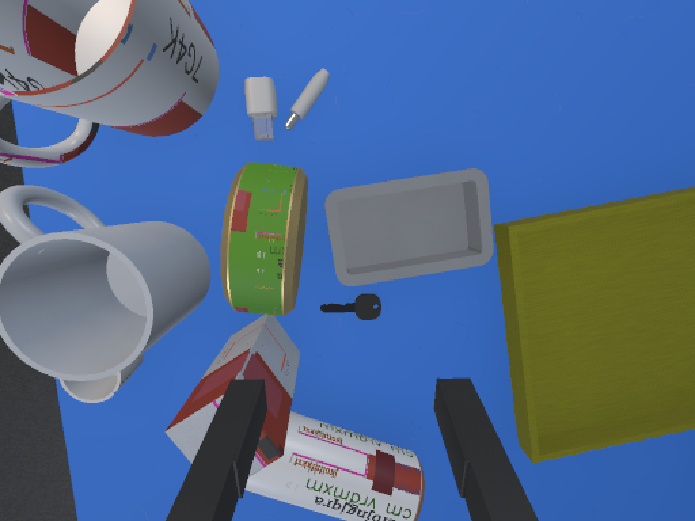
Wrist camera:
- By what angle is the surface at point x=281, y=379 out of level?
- 90°
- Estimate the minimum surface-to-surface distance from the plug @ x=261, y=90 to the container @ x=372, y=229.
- 2.0 in
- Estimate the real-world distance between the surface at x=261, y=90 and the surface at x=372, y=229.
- 4.4 in
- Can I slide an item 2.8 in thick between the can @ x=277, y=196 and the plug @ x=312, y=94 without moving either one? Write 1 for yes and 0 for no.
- 0
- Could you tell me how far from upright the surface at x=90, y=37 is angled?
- 90°
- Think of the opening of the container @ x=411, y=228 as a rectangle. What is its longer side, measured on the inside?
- 3.4 in
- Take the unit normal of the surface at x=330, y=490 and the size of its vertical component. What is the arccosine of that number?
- 10°
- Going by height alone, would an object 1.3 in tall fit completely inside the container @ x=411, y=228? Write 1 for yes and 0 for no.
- 0
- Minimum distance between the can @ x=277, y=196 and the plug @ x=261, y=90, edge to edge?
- 1.0 in
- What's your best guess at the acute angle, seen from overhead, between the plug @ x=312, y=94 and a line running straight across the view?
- 53°
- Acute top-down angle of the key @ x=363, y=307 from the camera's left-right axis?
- 0°
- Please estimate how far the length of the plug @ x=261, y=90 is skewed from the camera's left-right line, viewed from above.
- 87°
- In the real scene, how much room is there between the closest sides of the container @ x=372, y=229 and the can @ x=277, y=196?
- 0.5 in
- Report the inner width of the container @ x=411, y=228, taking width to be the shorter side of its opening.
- 1.8 in
